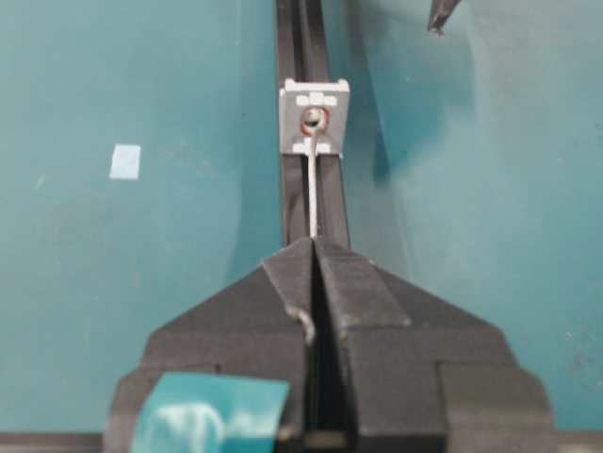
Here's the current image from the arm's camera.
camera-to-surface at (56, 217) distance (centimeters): 22.3
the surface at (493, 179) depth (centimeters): 25.3
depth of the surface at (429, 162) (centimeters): 25.7
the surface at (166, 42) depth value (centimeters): 29.0
